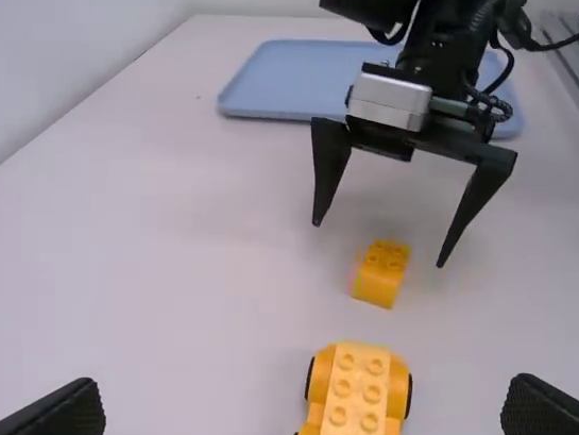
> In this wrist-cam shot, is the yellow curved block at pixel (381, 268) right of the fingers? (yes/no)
yes
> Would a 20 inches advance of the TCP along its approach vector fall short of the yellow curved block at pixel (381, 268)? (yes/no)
no
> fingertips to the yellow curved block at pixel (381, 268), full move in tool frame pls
right: 2.3 inches; down: 3.0 inches; forward: 7.8 inches
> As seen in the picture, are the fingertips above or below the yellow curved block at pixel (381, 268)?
below
